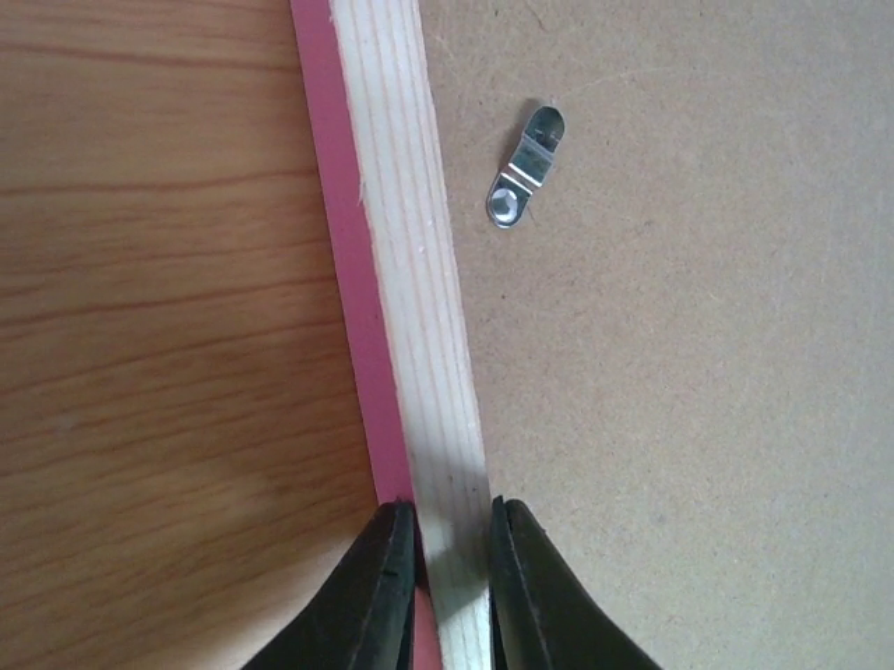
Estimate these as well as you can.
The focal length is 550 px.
<question>fingers to the metal clip at x=525, y=165 how far
A: 20.8 centimeters B: 4.1 centimeters C: 12.1 centimeters D: 7.0 centimeters</question>
<answer>D: 7.0 centimeters</answer>
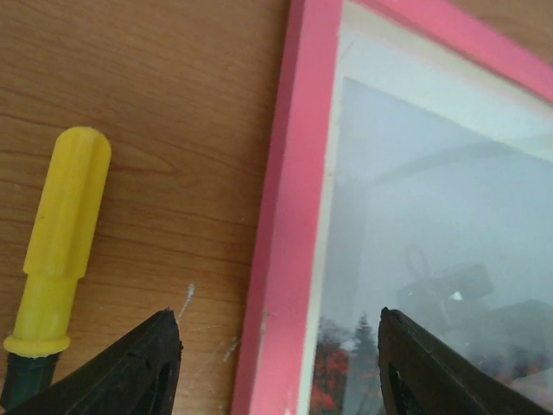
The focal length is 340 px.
<question>fingers to the yellow-handled screwdriver at x=61, y=233 how far
A: 4.7 centimeters B: 8.2 centimeters C: 2.7 centimeters</question>
<answer>B: 8.2 centimeters</answer>
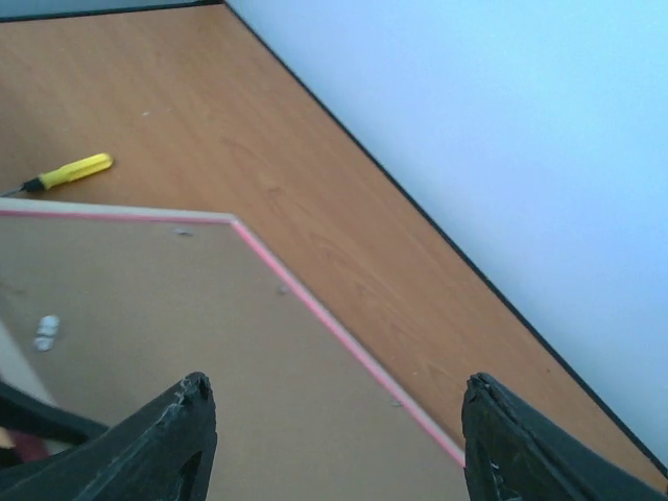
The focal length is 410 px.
<question>fingers to the brown backing board at x=209, y=344 how far
A: 32.3 centimeters B: 65.1 centimeters C: 16.0 centimeters D: 7.9 centimeters</question>
<answer>A: 32.3 centimeters</answer>
